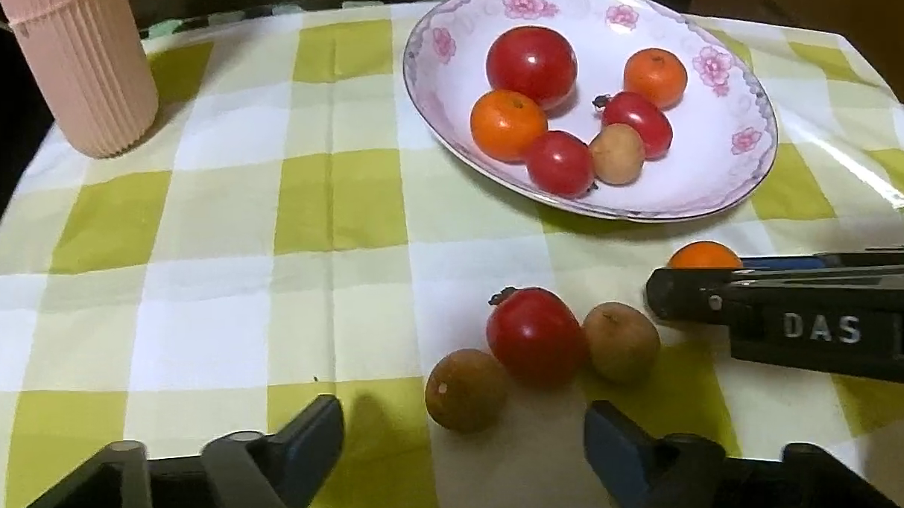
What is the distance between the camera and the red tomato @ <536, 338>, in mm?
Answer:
181 millimeters
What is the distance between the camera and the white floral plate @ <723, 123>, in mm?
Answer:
261 millimeters
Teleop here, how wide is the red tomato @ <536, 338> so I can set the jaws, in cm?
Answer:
3.9 centimeters
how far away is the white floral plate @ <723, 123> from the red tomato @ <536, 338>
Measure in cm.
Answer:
17.0 centimeters
